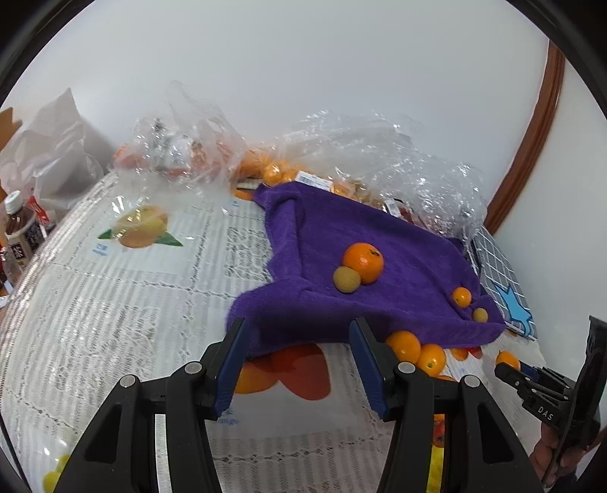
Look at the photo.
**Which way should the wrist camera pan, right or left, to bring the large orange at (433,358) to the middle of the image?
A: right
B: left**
A: right

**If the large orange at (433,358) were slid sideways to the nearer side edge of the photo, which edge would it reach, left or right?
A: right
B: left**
A: right

